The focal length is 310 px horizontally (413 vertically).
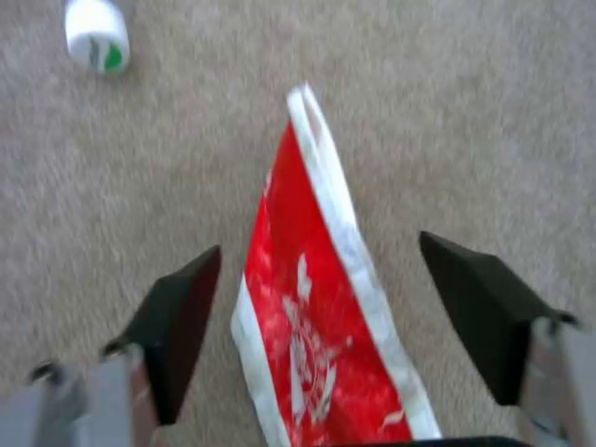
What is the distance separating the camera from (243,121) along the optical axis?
0.215m

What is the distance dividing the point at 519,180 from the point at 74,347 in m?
0.335

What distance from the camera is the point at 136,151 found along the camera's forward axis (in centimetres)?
19.2

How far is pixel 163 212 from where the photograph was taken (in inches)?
7.35

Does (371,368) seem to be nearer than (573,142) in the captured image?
Yes

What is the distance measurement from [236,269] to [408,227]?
0.412 feet

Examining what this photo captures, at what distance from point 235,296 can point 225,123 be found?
3.52 inches

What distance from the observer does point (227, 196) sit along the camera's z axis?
7.82 inches

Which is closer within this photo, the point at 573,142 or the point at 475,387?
the point at 475,387

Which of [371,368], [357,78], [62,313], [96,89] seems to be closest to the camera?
[371,368]

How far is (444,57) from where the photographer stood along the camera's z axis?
0.280 metres

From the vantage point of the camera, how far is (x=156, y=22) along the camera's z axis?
0.219 meters

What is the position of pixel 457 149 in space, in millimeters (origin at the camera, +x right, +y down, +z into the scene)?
(134, -44, 256)

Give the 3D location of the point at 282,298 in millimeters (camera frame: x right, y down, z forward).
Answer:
(-8, 29, 154)

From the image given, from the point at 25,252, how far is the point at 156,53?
12.1 centimetres

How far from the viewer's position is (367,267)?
0.128 m

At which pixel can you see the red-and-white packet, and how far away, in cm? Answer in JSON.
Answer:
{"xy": [322, 291], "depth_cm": 13.4}

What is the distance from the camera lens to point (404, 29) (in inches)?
10.88
